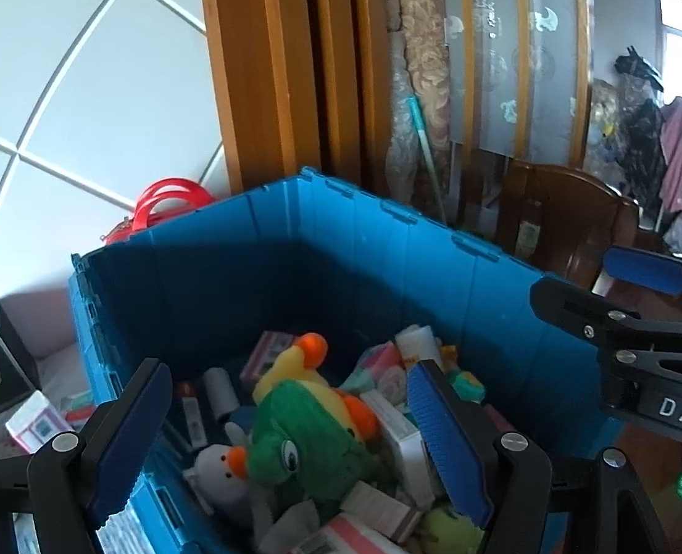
What's the camera's distance to point (426, 147) (cm)? Leave out the unit.
114.4
depth check: point (460, 187) vs point (267, 258), which is farther
point (460, 187)
distance from camera to point (355, 39) (cm)? Leave out the unit.
84.8
Which one's nearer, point (410, 223) or point (212, 493)?
point (212, 493)
I want to know how far point (304, 0) is from the camera. Use cm. Leave out the unit.
65.9
